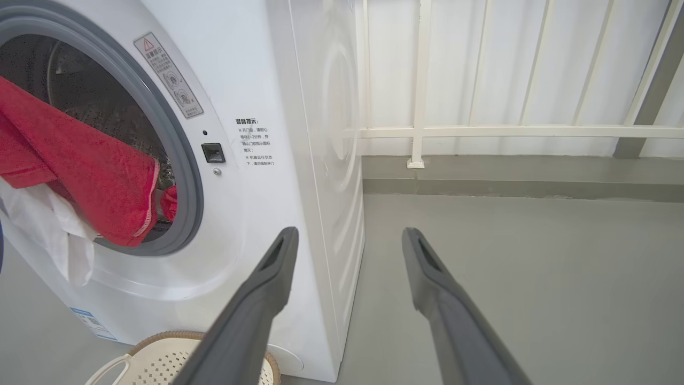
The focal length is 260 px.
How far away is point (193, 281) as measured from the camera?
0.431 meters

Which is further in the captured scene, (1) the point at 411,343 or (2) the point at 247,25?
(1) the point at 411,343

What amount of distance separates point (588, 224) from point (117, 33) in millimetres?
1272

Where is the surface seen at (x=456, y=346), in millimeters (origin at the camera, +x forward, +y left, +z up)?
(62, -28, -32)

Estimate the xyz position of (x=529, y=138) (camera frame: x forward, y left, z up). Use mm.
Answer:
(1212, -893, 359)

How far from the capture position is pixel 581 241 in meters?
0.812

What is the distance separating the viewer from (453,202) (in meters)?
1.084

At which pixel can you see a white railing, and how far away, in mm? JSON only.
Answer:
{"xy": [513, 130], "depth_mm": 1091}

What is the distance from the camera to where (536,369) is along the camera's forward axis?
508 mm

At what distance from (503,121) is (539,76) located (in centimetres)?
20.7

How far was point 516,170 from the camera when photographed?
3.686ft

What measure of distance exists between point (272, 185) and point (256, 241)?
0.089 metres

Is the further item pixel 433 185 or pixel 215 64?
pixel 433 185

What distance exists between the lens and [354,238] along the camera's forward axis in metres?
0.646

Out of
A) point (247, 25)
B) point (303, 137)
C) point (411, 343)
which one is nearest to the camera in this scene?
point (247, 25)

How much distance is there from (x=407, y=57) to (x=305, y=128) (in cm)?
103.5

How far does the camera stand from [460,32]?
3.378ft

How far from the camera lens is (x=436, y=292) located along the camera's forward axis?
0.254ft
